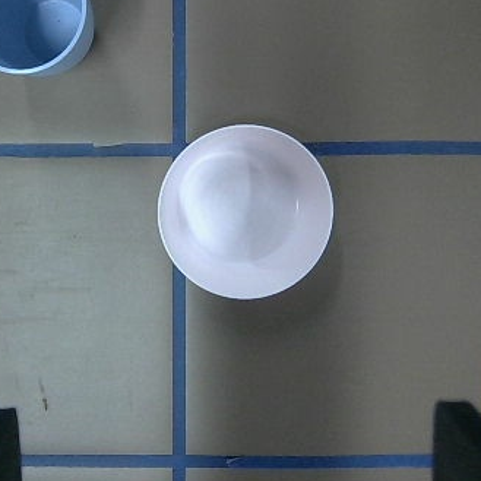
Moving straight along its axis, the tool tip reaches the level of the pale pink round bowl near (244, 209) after 34.5 centimetres.
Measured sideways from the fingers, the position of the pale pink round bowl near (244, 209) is 4.1 centimetres right.
